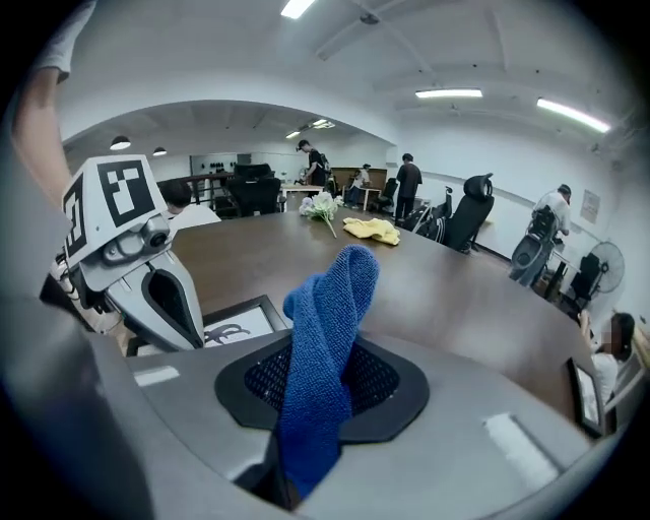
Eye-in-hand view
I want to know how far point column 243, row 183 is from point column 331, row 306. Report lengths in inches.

~59.8in

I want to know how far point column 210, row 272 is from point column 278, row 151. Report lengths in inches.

~244.7in

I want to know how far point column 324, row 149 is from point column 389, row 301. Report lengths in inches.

~252.7in

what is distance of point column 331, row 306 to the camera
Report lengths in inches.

3.2in, roughly.

